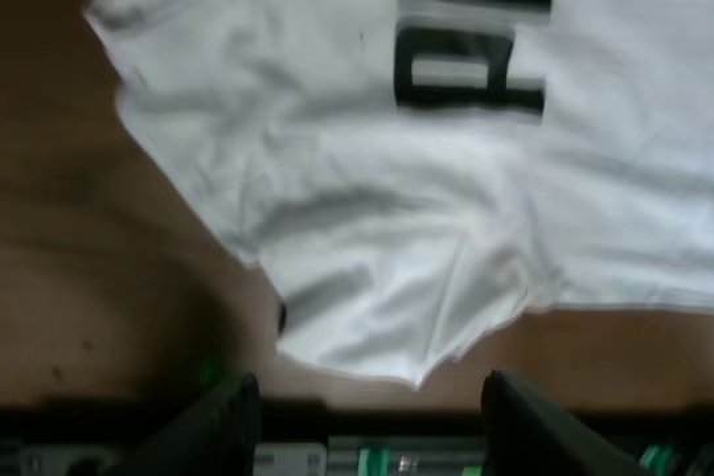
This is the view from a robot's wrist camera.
1. Estimate the distance from the fingertips to the white cloth at (426, 222). Answer in inches.
7.0 inches
